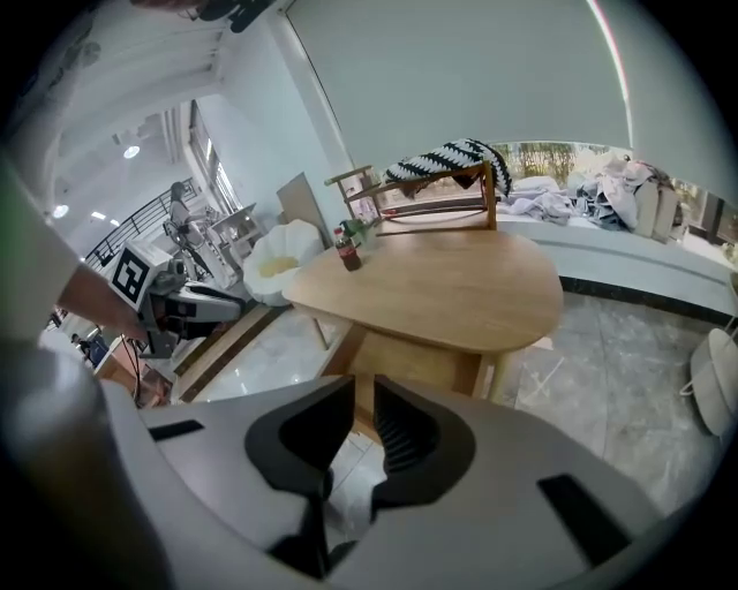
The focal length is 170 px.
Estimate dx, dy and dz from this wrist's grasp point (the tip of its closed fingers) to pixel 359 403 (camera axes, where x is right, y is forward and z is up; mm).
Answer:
(-9, 273, -213)

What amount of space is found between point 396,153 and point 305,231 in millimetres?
1036

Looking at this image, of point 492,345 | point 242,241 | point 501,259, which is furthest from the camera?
point 242,241

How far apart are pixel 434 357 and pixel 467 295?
163 millimetres

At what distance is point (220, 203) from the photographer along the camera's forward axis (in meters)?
4.114

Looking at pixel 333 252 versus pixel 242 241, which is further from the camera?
pixel 242 241

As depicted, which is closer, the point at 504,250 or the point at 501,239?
the point at 504,250

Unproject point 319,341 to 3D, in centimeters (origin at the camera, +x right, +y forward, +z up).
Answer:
(-26.2, 96.4, -27.6)

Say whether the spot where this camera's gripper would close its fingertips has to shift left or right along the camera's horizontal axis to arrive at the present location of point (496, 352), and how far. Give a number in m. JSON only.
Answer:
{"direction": "right", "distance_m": 0.223}

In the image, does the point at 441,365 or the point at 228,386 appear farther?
the point at 228,386

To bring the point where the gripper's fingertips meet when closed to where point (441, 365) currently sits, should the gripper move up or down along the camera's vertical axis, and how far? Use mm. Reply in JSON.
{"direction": "down", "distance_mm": 112}

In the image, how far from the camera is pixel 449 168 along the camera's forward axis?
47.4 centimetres

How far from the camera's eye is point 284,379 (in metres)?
0.926

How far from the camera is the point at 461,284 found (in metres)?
0.386

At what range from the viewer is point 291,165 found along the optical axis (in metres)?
1.286

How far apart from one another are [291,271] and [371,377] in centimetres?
127.3

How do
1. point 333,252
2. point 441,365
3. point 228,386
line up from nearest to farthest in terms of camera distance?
point 441,365, point 333,252, point 228,386

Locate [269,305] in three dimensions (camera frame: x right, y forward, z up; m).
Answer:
(-0.905, 1.516, -0.117)

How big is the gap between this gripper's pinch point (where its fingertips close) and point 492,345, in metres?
0.264

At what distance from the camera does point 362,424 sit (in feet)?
0.987

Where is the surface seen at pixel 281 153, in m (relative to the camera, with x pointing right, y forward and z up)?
(-0.761, 1.246, 1.271)

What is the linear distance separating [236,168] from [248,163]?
0.516m

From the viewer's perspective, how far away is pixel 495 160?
0.432 m

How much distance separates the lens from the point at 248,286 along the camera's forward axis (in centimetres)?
151.0

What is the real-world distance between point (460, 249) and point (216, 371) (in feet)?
6.172

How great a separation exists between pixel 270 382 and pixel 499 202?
5.797 ft

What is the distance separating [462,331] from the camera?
11.53 inches
